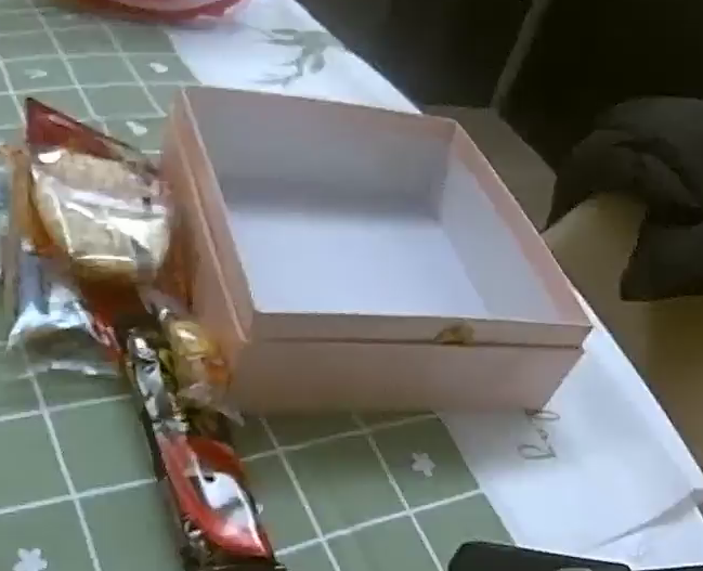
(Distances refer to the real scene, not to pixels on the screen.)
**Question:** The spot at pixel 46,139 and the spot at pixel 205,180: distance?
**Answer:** roughly 10.4 cm

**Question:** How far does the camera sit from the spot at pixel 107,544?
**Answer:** Around 31.1 cm.

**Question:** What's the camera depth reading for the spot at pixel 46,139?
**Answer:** Around 43.3 cm.

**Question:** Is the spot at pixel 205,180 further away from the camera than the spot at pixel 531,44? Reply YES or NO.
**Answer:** NO

